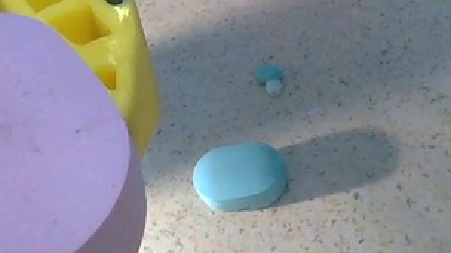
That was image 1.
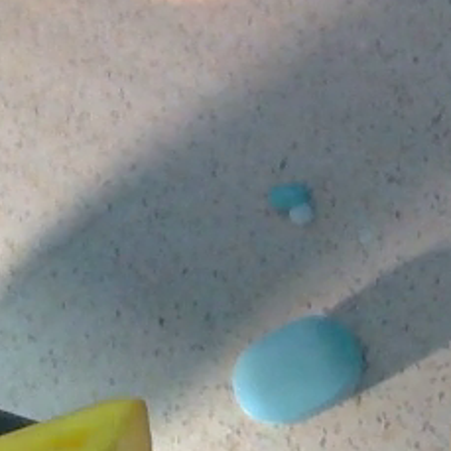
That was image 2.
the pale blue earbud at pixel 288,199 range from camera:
40 cm.
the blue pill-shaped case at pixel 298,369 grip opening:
4 cm.
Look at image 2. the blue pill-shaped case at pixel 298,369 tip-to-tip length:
6 cm.
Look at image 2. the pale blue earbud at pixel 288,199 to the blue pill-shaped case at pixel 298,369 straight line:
9 cm.
